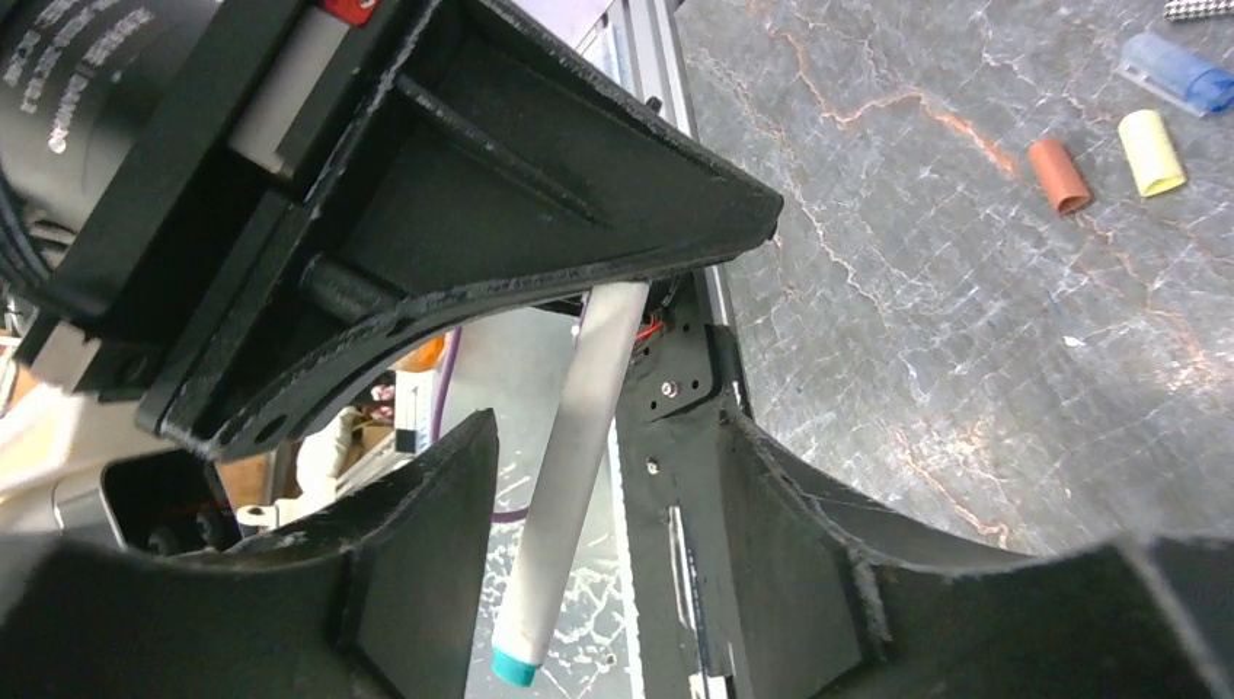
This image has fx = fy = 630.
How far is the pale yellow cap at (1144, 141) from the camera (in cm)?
23.7
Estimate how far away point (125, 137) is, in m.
0.108
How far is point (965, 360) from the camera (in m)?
0.277
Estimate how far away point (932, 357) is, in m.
0.289
